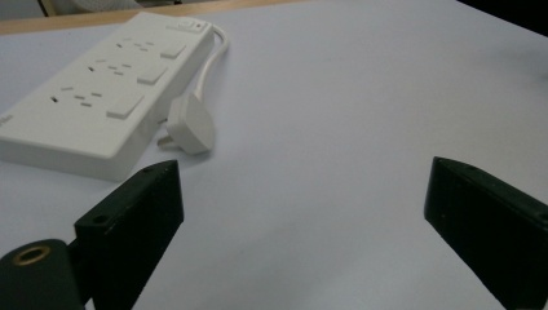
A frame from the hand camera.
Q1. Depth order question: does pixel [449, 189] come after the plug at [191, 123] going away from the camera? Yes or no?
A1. No.

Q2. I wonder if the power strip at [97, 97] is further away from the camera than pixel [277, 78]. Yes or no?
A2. No.

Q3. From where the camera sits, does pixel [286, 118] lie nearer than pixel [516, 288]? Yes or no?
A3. No.

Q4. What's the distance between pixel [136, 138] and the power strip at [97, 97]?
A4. Approximately 0.048 m.

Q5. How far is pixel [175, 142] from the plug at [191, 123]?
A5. Approximately 0.027 m.

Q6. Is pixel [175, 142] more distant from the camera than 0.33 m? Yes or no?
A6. No.

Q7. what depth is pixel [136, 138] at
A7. Approximately 0.196 m.

